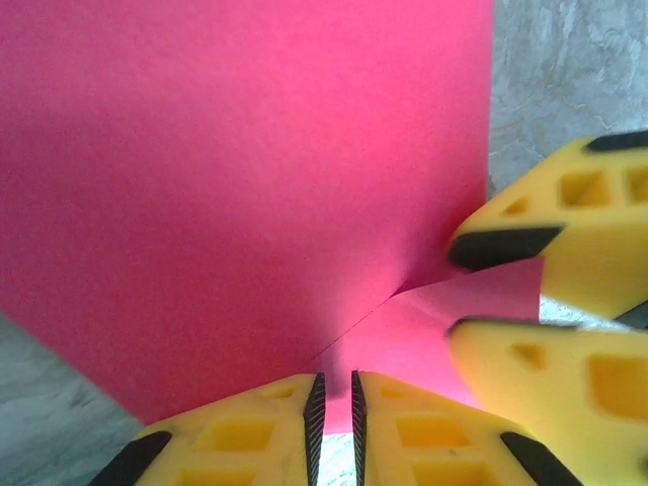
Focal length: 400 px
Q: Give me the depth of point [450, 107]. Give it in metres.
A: Somewhere near 0.09 metres.
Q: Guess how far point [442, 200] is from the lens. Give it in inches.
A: I'd estimate 4 inches.
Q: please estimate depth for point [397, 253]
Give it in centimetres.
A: The camera is 9 centimetres from point [397, 253].
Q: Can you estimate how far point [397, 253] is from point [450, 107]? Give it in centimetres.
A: roughly 4 centimetres
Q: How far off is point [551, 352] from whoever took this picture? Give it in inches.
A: It's roughly 3 inches from the lens.
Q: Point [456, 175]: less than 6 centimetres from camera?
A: No
